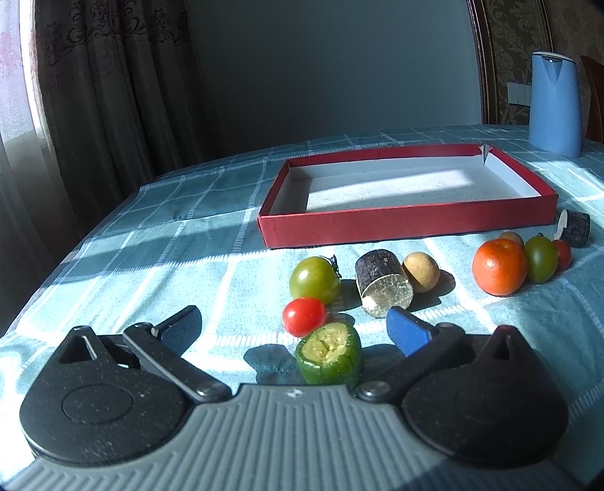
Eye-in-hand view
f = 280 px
Checking the empty red box at (408,223) against the green tomato at (314,280), the one with less depth is the green tomato.
The estimated distance from the green tomato at (314,280) to the tan fruit at (421,272) is 2.8 inches.
From the viewpoint of this photo, the tan fruit at (421,272) is 6.8 inches away.
distance from the dark cut cylinder at (382,289) to the red cherry tomato at (304,316) is roughly 2.0 inches
In camera coordinates, the red cherry tomato at (304,316) has a depth of 6.4 inches.
From where the picture was taken, the dark cut cylinder at (382,289) is about 6.4 inches away.
Measured from the camera, the spot at (451,351) is 2.9 inches away.
